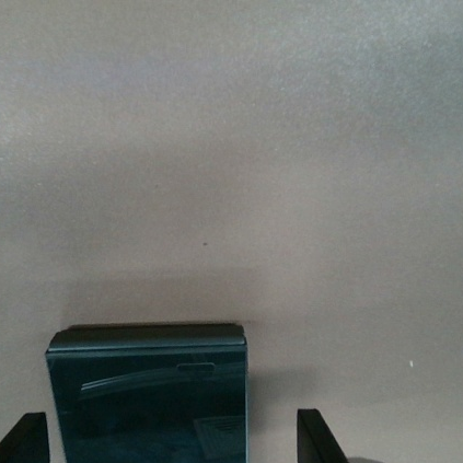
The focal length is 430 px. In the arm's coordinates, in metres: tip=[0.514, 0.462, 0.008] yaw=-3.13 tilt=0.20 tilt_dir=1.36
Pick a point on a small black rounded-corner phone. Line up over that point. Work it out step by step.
Small black rounded-corner phone: pixel (151, 421)
Going straight down, the gripper lands at: (172, 418)
Gap right in the image: about -0.007 m
Gap up in the image: about 0.007 m
Image right, in the arm's axes = (cos(yaw), sin(yaw)) = (cos(-3.13), sin(-3.13)) = (-1.000, -0.012)
Image up, in the arm's axes = (-sin(yaw), cos(yaw)) = (0.012, -1.000)
Move = gap right * image right + gap up * image up = -0.007 * (-1.000, -0.012) + 0.007 * (0.012, -1.000) = (0.007, -0.007) m
Goal = tip + move = (0.514, 0.462) + (0.007, -0.007) = (0.521, 0.455) m
Distance to move = sqrt(0.007^2 + (-0.007)^2) = 0.010 m
Lined up already (within 0.02 m)? 0.010 < 0.02, so yes
